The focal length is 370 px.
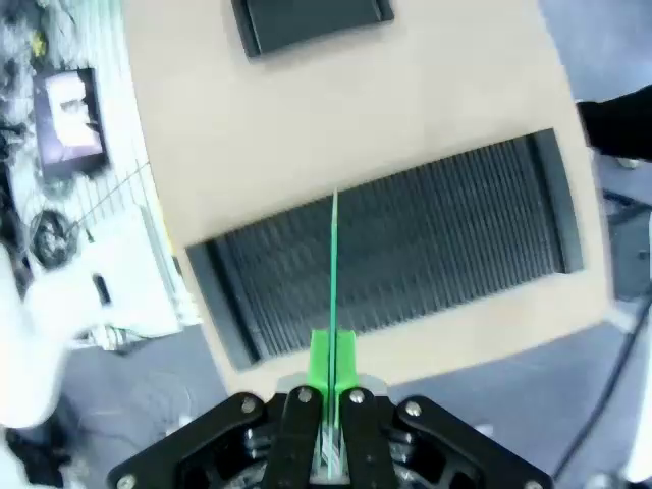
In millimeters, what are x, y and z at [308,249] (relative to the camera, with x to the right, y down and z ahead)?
(-22, -6, 450)

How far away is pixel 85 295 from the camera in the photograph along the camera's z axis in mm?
477

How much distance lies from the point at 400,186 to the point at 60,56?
82.9 centimetres

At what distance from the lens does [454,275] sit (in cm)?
43.3

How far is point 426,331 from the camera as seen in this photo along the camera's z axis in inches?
18.37

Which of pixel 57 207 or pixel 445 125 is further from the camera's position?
pixel 57 207

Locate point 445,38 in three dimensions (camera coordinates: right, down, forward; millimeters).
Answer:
(155, -279, 397)

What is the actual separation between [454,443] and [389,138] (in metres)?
0.40

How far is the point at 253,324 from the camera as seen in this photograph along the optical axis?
473 mm

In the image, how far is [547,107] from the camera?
0.39 meters

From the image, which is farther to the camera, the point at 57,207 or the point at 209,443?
the point at 57,207

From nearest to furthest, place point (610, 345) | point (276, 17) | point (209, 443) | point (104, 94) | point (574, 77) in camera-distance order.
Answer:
point (209, 443), point (276, 17), point (104, 94), point (574, 77), point (610, 345)

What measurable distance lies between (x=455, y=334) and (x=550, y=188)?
0.743 ft

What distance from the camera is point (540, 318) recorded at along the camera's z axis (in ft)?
1.45

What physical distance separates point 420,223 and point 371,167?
0.09 m

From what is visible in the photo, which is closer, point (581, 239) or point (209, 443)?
point (209, 443)

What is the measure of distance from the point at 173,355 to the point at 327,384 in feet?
5.79

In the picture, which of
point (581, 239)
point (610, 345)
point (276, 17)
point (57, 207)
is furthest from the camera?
point (610, 345)

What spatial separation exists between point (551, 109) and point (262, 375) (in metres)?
0.55

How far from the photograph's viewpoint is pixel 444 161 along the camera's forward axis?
41.0cm

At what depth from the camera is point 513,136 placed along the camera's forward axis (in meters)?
0.41

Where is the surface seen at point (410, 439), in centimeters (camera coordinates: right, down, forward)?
(2.4, 5.2, 9.2)

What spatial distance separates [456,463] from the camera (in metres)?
0.08
